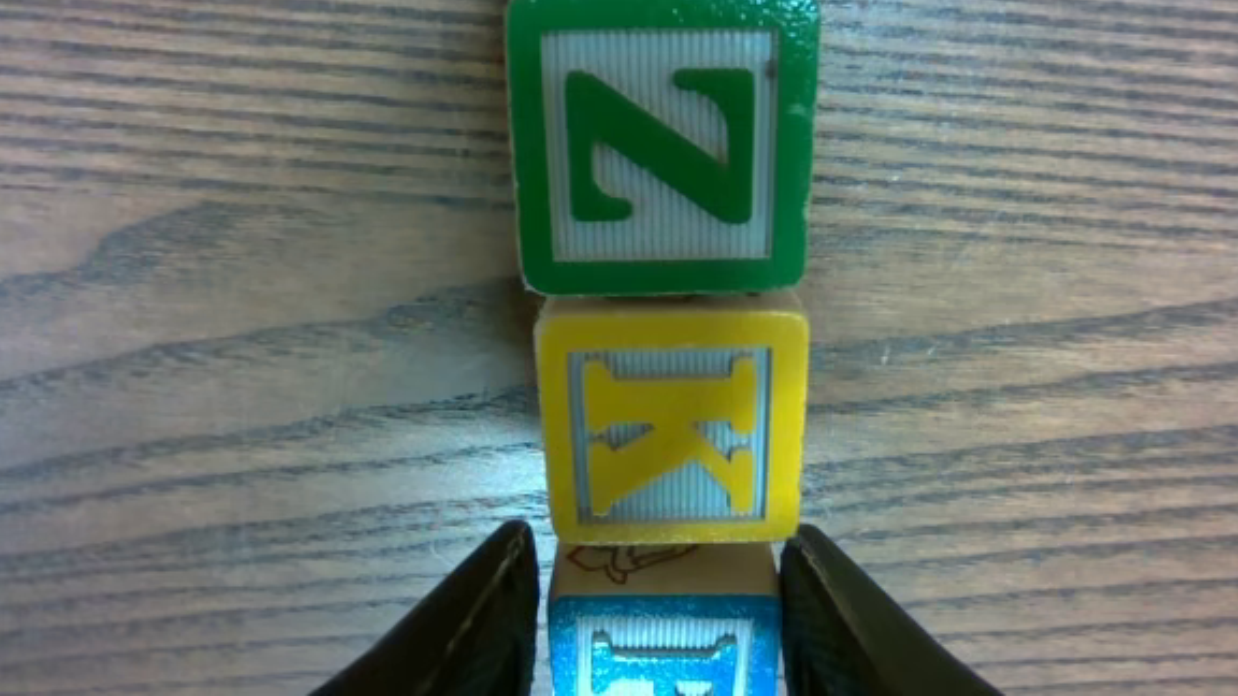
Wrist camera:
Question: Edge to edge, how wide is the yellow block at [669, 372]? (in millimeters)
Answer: Somewhere near 29 mm.

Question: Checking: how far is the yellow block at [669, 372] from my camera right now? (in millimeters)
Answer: Around 77 mm.

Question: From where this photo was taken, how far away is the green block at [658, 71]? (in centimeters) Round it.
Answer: It's about 7 cm away.

